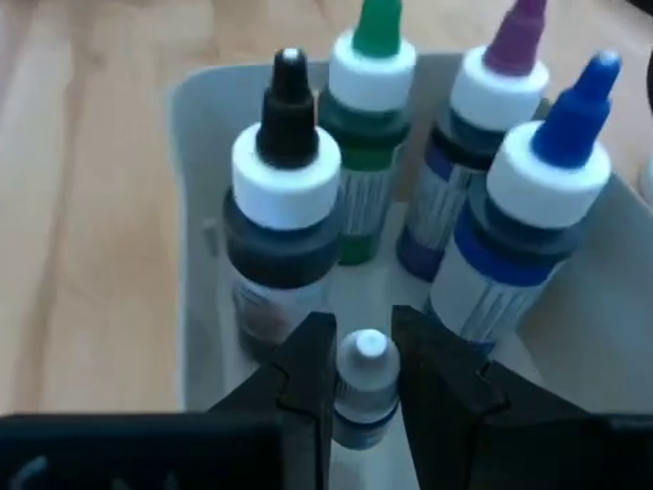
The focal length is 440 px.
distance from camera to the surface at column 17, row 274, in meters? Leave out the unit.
0.196

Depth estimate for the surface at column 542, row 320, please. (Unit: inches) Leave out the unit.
6.5

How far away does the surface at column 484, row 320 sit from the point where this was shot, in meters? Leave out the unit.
0.143

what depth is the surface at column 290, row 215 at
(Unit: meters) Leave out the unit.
0.112

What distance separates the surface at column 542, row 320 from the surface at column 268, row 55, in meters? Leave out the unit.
0.265

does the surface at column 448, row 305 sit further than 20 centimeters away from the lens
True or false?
false

